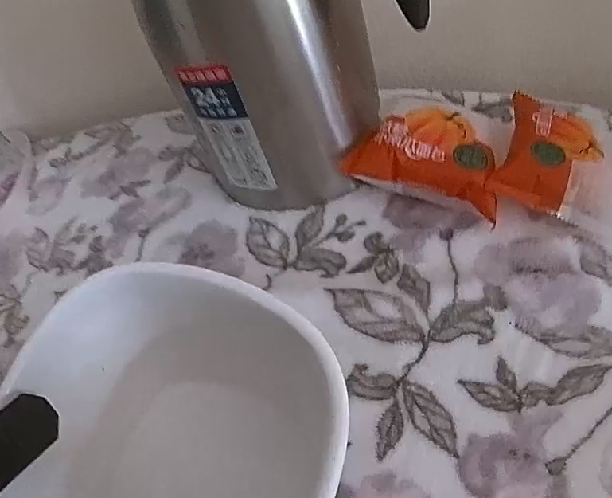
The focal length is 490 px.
how about the floral-cloth desk located at [554, 401], is it farther than 40 cm from the camera
=> no
Tell me the distance between the camera and the spot at [270, 331]. [cm] A rough figure will do. Digits only.
=> 13
Okay, the spot at [393, 217] versus the steel thermos jug located at [251, 43]: which one's closer to the camera?
=> steel thermos jug located at [251, 43]
